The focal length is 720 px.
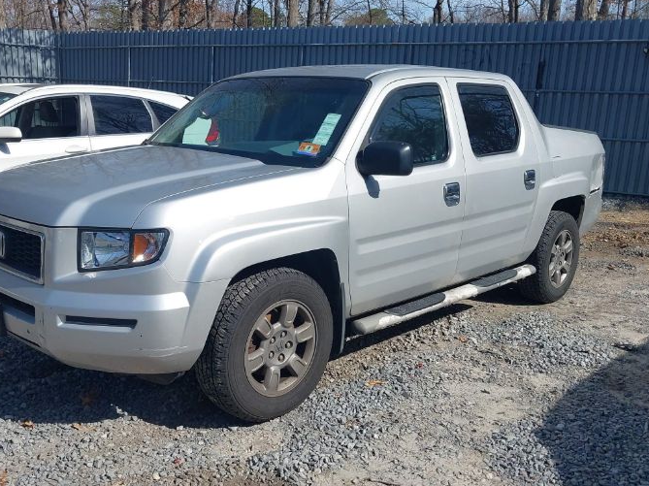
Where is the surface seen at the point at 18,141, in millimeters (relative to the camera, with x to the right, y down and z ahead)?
(-3020, -1007, 7060)

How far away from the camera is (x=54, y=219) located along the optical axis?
3.47 meters

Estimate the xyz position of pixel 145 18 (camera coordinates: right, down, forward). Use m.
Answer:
(-7.05, -8.80, 28.23)

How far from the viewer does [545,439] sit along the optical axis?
3.87 meters

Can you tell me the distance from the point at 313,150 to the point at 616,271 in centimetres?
475

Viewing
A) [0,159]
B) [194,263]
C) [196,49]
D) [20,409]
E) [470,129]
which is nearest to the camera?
[194,263]

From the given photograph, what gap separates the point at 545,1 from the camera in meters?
27.3

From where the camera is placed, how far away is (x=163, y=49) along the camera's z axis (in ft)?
52.2

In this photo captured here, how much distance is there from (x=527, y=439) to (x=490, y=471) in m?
0.43

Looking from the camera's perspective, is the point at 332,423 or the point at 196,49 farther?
the point at 196,49

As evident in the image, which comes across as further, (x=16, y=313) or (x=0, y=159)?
(x=0, y=159)

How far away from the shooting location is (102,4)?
124 ft

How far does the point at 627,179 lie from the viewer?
38.9ft

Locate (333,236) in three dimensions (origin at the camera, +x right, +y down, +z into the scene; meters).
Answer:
(0.05, -0.04, 4.01)

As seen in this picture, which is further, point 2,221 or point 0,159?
point 0,159

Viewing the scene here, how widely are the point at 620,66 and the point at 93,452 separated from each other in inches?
419

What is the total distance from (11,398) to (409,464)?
2.33 m

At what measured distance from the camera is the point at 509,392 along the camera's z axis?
4.50m

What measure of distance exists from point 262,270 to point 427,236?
131 centimetres

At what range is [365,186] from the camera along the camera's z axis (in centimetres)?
419

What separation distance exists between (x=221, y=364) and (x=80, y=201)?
1070 mm

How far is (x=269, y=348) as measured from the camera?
387 centimetres

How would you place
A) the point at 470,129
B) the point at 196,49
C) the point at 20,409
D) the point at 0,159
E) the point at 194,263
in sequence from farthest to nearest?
the point at 196,49, the point at 0,159, the point at 470,129, the point at 20,409, the point at 194,263
